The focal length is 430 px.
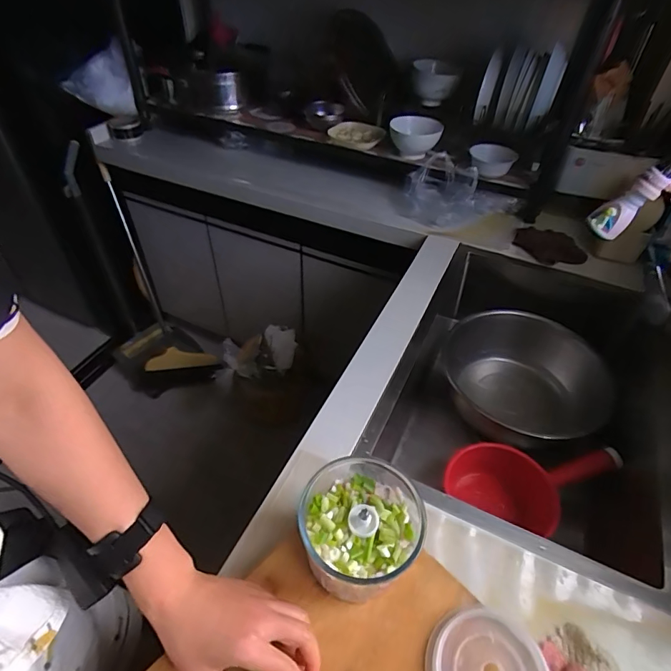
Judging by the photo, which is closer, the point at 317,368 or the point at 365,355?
the point at 365,355

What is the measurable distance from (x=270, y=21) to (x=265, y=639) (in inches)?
56.08

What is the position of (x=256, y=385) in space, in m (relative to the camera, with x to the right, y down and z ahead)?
(-0.244, 0.153, 1.336)

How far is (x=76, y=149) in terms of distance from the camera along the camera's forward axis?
1303mm

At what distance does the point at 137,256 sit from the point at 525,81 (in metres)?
1.308

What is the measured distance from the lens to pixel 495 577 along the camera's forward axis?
48.7cm

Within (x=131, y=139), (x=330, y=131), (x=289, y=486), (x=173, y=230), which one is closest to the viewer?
(x=289, y=486)

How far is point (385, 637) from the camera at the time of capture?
42.5cm

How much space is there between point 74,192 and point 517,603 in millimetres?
1437

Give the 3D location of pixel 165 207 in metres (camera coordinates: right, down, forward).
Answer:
(-0.546, -0.410, 1.393)

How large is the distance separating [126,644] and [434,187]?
41.29 inches

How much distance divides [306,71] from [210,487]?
1.393m

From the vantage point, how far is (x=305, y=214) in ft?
3.665

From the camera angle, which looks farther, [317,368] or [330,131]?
[317,368]

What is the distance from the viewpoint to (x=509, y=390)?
0.923 m

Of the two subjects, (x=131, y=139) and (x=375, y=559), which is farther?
(x=131, y=139)

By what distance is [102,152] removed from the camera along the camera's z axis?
4.275ft

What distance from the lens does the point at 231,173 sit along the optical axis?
1.239 metres

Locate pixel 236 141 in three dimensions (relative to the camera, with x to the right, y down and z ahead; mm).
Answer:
(-287, -563, 1256)

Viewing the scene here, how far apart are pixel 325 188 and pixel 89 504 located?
966 mm

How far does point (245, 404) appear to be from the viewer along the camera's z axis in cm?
160.7

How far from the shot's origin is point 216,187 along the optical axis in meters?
1.212

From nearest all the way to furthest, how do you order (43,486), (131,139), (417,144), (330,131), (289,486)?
(43,486) < (289,486) < (417,144) < (330,131) < (131,139)
